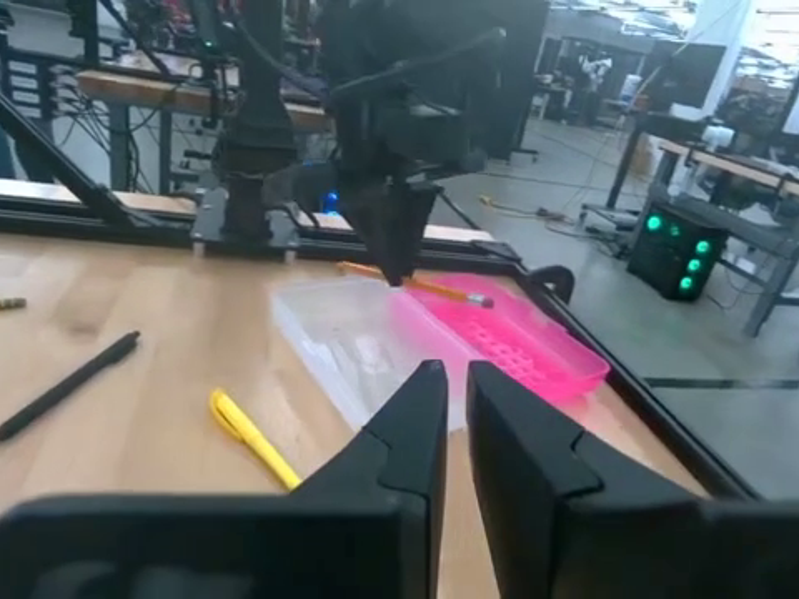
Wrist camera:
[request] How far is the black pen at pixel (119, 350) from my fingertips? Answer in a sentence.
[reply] Measured from the fingertips, the black pen at pixel (119, 350) is 40.5 cm away.
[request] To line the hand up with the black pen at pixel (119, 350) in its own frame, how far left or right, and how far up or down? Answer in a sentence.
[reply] The alignment correction needed for the black pen at pixel (119, 350) in the gripper's frame is 24.4 cm to the left and 13.7 cm down.
